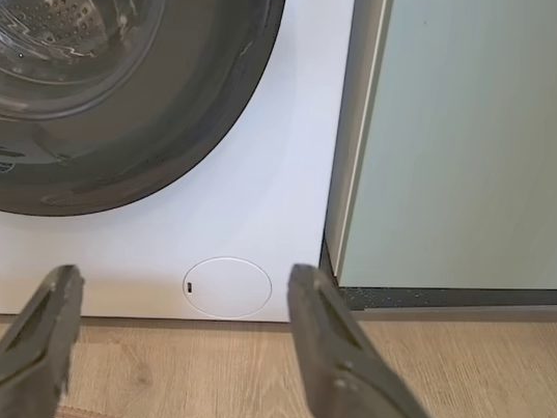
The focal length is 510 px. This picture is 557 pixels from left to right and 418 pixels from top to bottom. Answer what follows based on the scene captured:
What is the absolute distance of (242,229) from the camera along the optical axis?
1.958ft

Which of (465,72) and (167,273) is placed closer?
(465,72)

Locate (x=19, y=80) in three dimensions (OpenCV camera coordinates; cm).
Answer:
(-26.0, -13.0, 47.7)

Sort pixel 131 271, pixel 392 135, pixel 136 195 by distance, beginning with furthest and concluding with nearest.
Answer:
pixel 131 271
pixel 392 135
pixel 136 195

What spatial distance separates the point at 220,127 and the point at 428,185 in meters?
0.256

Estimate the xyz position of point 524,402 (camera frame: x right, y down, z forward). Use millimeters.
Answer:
(284, 228, 669)

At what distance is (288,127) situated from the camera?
1.714ft

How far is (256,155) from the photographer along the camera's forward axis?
0.538 meters

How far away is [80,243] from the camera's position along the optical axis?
1.939 ft

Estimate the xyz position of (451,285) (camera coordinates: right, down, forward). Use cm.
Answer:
(21.2, 9.6, 69.8)

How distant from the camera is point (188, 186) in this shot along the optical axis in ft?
1.809

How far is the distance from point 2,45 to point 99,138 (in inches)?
5.22

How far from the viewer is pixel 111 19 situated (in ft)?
1.487

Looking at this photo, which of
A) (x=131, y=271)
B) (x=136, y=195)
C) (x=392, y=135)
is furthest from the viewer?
(x=131, y=271)

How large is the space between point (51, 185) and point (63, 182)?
0.049ft

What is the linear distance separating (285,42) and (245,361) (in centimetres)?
40.9

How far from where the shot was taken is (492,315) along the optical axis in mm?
784

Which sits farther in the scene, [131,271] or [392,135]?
[131,271]

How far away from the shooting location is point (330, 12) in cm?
46.0

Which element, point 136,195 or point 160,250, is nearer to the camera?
point 136,195

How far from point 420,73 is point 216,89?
202 millimetres

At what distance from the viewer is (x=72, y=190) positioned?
502 millimetres

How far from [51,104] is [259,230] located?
27.0 centimetres
